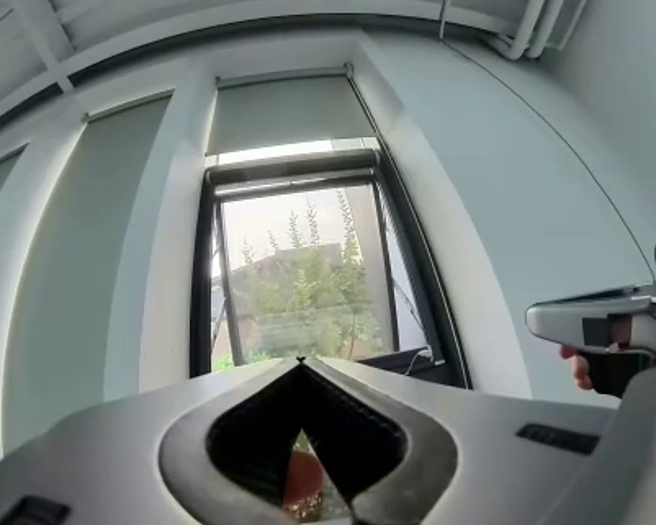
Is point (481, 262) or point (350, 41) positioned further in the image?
point (350, 41)

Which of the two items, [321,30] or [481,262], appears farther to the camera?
[321,30]

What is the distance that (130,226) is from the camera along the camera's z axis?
0.49 meters

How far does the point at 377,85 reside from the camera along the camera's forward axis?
34.47 inches

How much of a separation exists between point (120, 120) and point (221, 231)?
910 mm

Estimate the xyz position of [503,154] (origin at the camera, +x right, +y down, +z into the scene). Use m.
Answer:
(0.575, -0.334, 0.673)

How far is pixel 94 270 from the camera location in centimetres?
64.6

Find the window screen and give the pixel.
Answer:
(280, 116)

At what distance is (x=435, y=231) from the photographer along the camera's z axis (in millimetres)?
715

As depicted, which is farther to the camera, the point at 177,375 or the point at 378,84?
the point at 378,84

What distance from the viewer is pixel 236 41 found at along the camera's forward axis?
35.97 inches

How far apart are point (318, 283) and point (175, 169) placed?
0.68m

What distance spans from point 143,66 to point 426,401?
5.343 feet

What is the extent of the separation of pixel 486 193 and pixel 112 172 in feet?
4.56

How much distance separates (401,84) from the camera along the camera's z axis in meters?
0.78

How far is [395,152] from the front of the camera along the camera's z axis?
0.88m

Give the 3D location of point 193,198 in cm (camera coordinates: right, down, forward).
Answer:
(-44.9, -21.0, 73.6)

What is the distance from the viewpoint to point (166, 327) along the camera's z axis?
0.51m
